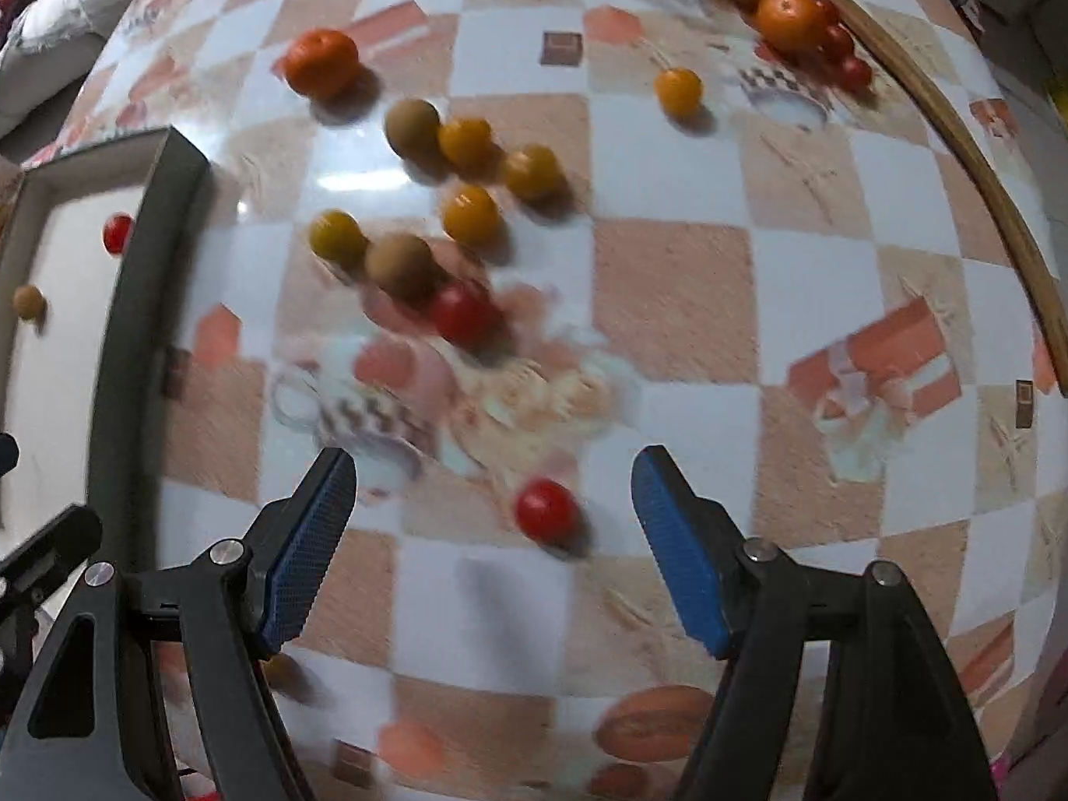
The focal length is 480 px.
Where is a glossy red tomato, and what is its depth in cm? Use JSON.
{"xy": [466, 315], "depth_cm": 16.1}
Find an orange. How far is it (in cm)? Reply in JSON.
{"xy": [791, 20], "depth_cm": 16.0}
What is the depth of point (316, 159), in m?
0.21
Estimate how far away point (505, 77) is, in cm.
20.1
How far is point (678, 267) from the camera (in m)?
0.17
